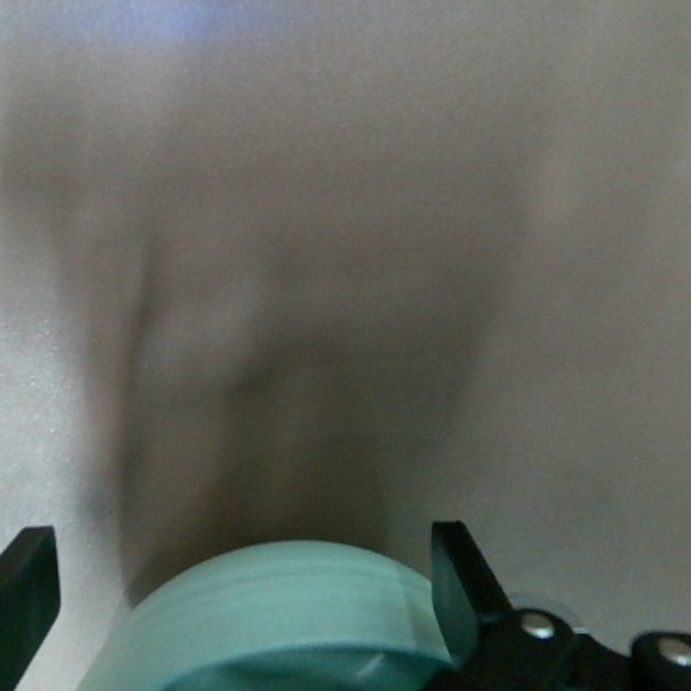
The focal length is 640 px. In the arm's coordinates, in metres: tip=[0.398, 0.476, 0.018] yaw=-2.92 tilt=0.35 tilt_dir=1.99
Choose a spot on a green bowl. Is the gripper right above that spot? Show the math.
Green bowl: at (312, 616)
Going straight down, the gripper lands at: (247, 530)
Offset right in the picture ≈ 0.013 m
Offset up in the picture ≈ -0.001 m
Picture right, in the arm's axes = (cos(yaw), sin(yaw)) = (cos(-2.92), sin(-2.92)) = (-0.976, -0.220)
Picture up, in the arm's axes = (-sin(yaw), cos(yaw)) = (0.220, -0.976)
Move = offset right × picture right + offset up × picture up = 0.013 × (-0.976, -0.220) + (-0.001) × (0.220, -0.976) = (-0.013, -0.002) m
Target = tip + move = (0.398, 0.476) + (-0.013, -0.002) = (0.385, 0.474) m
Length of the move = √((-0.013)² + (-0.002)²) = 0.013 m
Lined up (within 0.02 m)? 0.013 < 0.02, so yes
